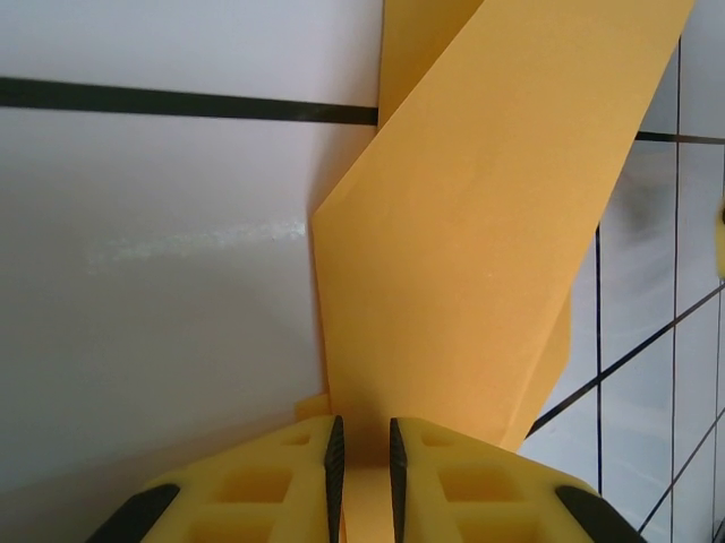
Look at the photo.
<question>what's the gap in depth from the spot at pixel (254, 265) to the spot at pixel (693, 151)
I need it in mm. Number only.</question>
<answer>170</answer>
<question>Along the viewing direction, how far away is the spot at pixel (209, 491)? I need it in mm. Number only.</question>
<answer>63</answer>
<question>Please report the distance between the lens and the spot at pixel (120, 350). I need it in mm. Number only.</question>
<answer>70</answer>
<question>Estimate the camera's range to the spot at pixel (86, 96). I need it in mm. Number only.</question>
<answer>65</answer>
